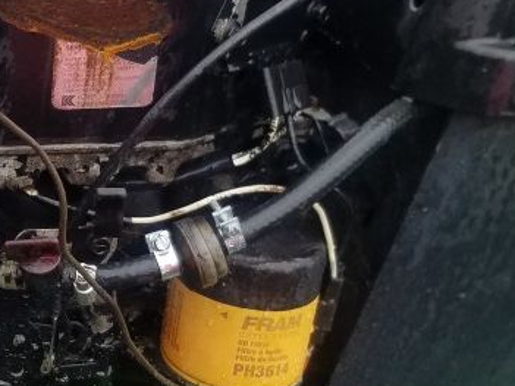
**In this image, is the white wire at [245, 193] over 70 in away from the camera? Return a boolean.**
False

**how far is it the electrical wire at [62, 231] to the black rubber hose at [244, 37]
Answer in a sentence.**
distance from the electrical wire at [62, 231] to the black rubber hose at [244, 37] is roughly 4.9 in

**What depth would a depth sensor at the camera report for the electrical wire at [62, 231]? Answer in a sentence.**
Looking through the camera, the electrical wire at [62, 231] is about 29.3 in away.

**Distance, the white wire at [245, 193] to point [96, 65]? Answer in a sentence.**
The vector from the white wire at [245, 193] to point [96, 65] has a length of 4.0 in.

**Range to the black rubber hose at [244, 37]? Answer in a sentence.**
The estimated depth of the black rubber hose at [244, 37] from the camera is 30.2 in.

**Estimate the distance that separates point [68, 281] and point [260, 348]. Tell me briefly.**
Straight-line distance, point [68, 281] to point [260, 348]: 3.9 in.

